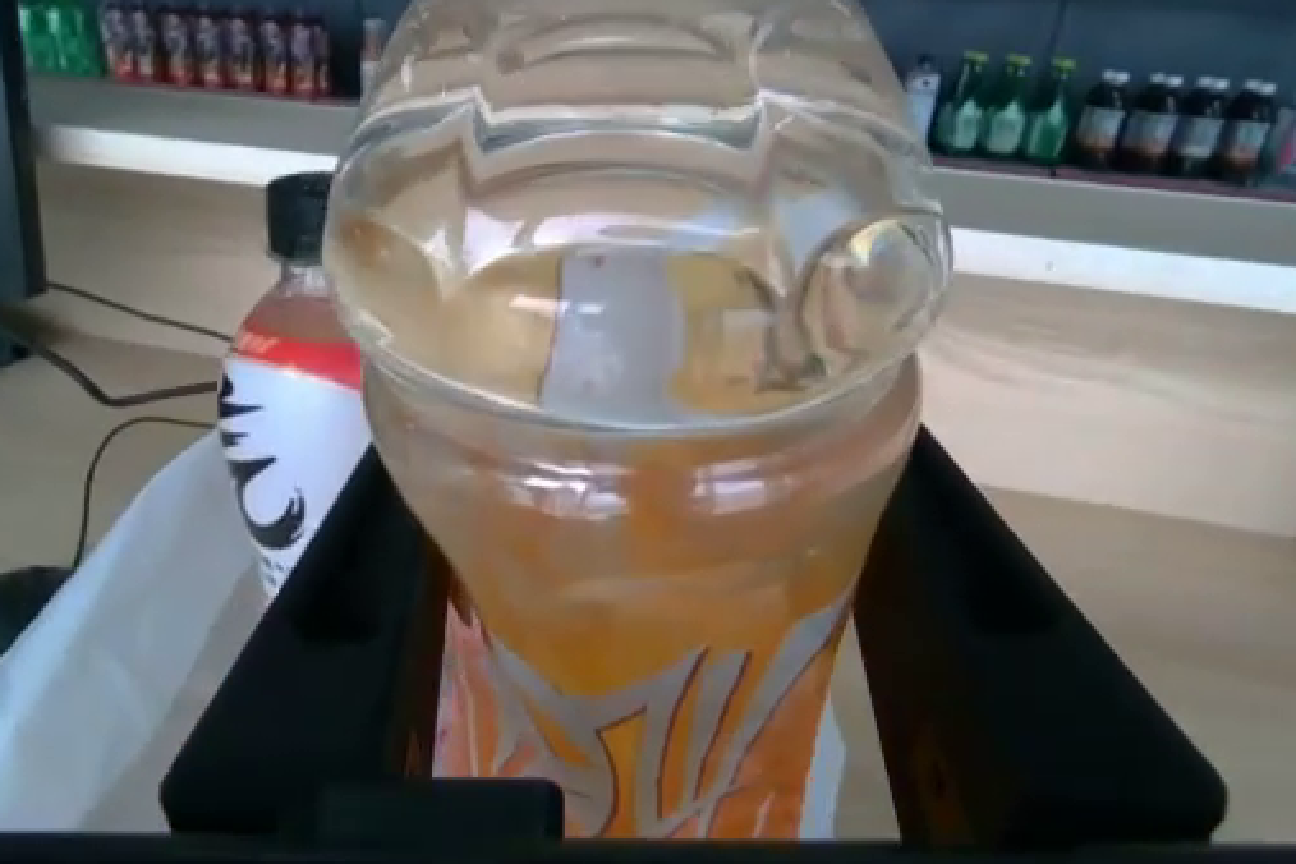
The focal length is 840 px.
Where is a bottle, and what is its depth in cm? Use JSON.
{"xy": [1100, 126], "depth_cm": 153.8}
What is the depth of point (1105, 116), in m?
1.531
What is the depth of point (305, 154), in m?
0.388
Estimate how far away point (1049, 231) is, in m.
0.354
